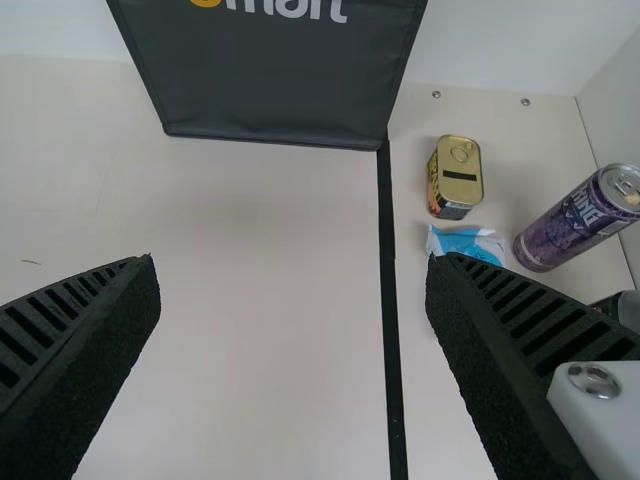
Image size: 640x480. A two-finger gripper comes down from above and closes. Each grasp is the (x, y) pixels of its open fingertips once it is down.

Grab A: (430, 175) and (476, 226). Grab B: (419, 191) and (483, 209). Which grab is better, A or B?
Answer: B

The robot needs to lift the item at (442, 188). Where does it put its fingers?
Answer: [[418, 200], [485, 200]]

